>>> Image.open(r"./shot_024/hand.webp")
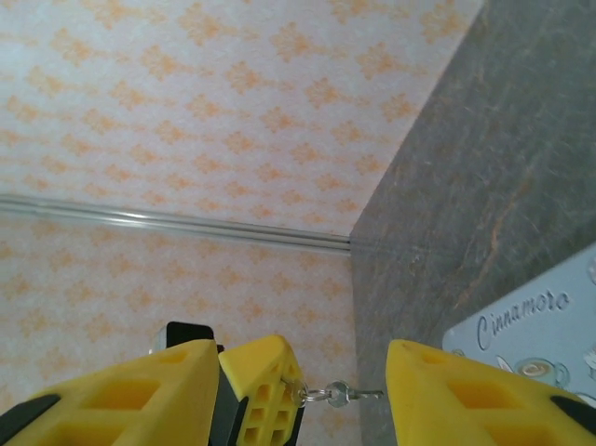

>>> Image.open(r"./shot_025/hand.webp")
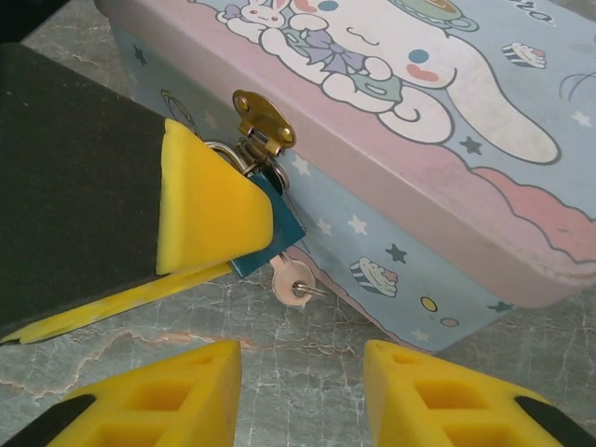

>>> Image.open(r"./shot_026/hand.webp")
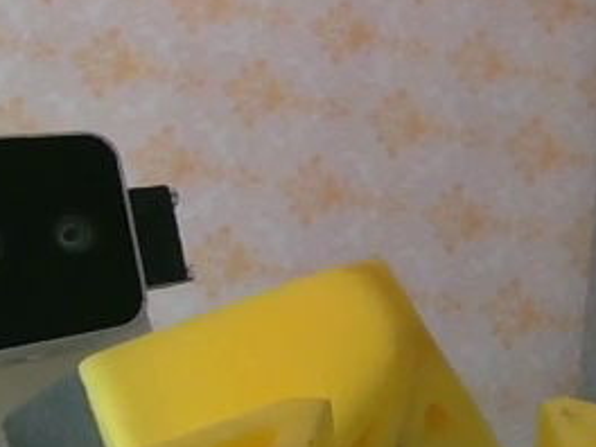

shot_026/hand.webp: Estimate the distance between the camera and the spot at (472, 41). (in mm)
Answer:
766 millimeters
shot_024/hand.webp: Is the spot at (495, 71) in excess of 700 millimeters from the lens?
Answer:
No
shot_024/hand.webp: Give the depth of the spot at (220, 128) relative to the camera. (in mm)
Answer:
643 millimeters
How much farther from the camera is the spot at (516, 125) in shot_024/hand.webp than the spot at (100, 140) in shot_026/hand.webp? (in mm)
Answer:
158 millimeters
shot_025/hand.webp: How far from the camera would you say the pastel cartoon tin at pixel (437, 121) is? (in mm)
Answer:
92 millimeters
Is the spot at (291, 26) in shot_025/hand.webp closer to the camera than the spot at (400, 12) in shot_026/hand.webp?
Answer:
Yes
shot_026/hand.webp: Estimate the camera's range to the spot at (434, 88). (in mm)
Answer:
760 millimeters
